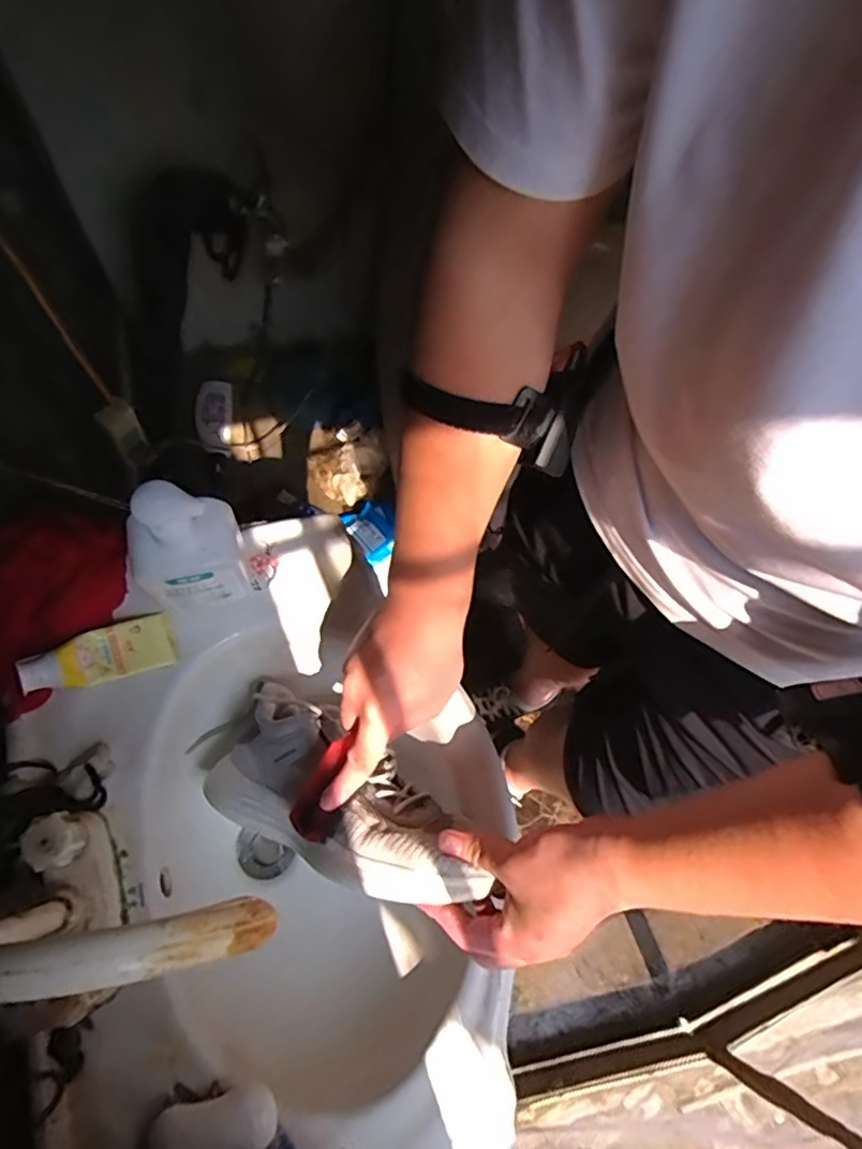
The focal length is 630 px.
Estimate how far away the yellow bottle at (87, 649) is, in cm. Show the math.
Edges: (18, 679), (173, 635)
Physical size ≈ 13.8 cm
Size in the image = √((173 − 18)² + (679 − 635)²) = 161 px
Depth = focal length × physical size ÷ size in the image = 630 × 13.8 ÷ 161 = 54.0 cm
